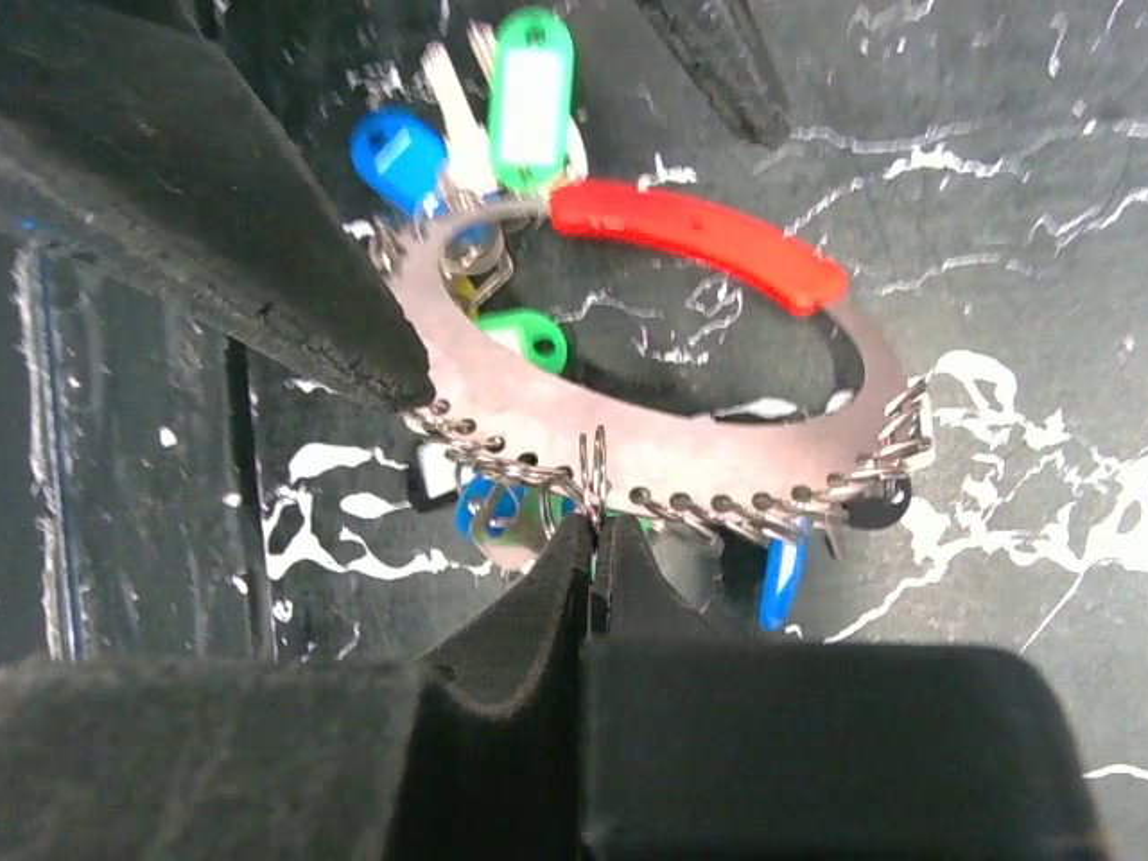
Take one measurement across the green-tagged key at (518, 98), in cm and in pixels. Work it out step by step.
Real span ≈ 2.0 cm
Endpoints: (491, 96), (570, 104)
Apparent span = √((570 − 491)² + (104 − 96)²) = 79 px
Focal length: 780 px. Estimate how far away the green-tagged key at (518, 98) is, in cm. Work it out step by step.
Distance from the camera = focal length × real span / apparent span = 780 × 2.0 / 79 = 19.7 cm
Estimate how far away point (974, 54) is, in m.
0.195
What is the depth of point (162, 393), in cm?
24.3
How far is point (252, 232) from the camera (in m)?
0.101
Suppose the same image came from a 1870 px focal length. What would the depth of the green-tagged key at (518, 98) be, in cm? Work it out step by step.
Distance from the camera = focal length × real span / apparent span = 1870 × 2.0 / 79 = 47.3 cm
